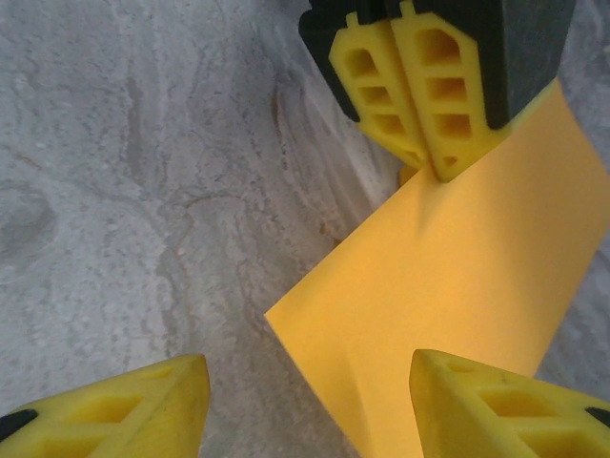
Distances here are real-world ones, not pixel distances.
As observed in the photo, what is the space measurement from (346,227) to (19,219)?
114 mm

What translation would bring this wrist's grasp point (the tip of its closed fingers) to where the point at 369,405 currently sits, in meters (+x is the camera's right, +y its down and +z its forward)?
(0.017, 0.016, 0.015)

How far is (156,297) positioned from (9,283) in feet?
0.139

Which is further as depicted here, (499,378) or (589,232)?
(589,232)

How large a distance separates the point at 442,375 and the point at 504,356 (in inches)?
3.23

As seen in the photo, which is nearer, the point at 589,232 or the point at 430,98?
the point at 430,98

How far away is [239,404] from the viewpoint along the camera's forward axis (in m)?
0.120

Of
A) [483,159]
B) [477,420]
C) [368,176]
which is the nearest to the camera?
[477,420]

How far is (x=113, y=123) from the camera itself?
138 mm

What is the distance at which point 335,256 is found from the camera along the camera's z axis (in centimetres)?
10.5

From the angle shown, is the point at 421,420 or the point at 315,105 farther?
the point at 315,105

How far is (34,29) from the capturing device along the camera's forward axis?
0.141 m

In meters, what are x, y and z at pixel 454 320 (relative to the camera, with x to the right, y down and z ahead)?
(0.051, 0.031, 0.128)

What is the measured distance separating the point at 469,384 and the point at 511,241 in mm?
95

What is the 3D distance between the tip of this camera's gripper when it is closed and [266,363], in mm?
37

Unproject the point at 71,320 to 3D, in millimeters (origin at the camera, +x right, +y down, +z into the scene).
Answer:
(-72, 28, 113)

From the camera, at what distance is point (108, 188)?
5.11 inches

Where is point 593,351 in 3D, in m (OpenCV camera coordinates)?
(0.132, 0.056, 0.170)

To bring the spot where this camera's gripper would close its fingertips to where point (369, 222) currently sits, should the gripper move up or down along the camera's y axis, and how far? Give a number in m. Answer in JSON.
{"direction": "up", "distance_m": 0.037}

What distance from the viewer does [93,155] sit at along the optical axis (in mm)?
132

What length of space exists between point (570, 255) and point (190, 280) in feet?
0.547

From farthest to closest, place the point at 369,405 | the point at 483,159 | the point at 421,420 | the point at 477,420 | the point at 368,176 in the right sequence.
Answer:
1. the point at 368,176
2. the point at 483,159
3. the point at 369,405
4. the point at 421,420
5. the point at 477,420

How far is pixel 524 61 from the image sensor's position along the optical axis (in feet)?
0.284

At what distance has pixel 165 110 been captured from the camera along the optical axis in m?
0.146

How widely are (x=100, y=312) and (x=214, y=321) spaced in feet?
0.116

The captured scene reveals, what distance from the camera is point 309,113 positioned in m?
0.167

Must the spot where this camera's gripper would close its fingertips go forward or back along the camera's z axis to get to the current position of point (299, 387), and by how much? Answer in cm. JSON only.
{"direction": "forward", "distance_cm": 3.4}
